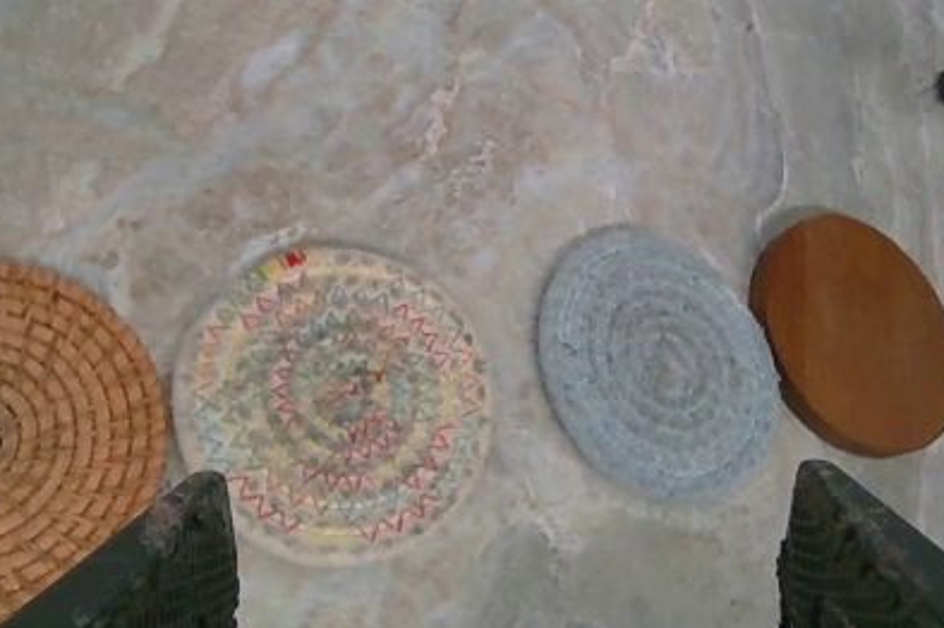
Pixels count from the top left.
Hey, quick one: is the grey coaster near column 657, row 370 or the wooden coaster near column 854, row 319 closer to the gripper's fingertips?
the grey coaster
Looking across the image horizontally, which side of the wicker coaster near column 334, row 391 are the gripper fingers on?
right
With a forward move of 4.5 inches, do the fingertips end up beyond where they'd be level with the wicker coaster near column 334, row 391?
no
